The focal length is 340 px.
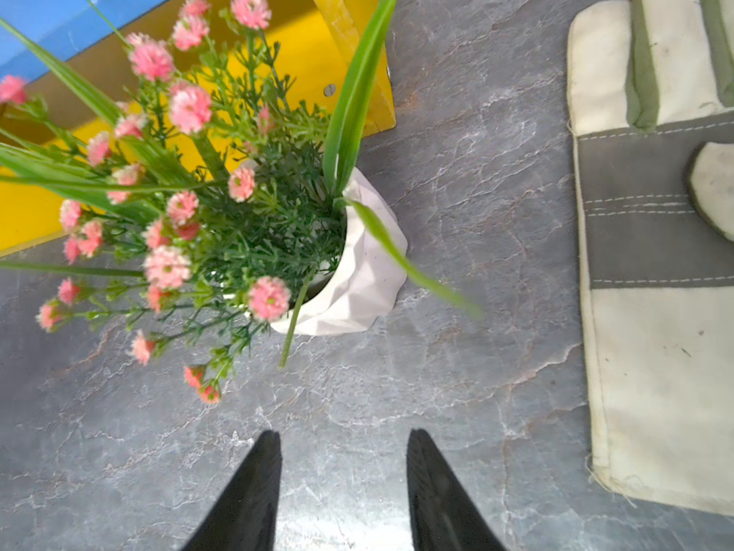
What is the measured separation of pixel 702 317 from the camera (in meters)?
0.168

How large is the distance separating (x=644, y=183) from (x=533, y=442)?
0.435 feet

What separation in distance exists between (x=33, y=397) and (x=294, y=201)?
1.217 feet

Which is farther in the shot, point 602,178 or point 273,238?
point 602,178

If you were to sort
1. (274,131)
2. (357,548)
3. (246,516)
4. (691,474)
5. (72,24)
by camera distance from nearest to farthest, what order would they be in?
(246,516) → (274,131) → (72,24) → (691,474) → (357,548)

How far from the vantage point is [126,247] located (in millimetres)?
101

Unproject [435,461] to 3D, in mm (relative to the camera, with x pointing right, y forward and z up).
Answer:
(15, 83, -40)

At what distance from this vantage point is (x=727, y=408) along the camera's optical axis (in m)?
0.161

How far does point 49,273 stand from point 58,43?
0.289 m

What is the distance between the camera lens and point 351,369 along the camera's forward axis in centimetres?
21.9

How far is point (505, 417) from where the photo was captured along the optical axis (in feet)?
0.624

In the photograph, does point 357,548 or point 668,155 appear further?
point 357,548

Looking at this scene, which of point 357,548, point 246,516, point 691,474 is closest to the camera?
point 246,516

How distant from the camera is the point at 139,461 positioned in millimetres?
258

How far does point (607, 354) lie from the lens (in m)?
0.177

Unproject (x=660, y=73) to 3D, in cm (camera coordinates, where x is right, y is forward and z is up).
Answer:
(14.7, 18.0, 9.5)

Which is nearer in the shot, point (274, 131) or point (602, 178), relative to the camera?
point (274, 131)

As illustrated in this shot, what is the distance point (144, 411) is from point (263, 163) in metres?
0.251

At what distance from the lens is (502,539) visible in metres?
0.183

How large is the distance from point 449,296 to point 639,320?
0.086m

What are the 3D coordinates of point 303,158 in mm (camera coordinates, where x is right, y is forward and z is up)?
(-23, 120, 40)

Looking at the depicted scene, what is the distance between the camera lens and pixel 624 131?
0.183 meters

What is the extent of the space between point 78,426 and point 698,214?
0.447 metres
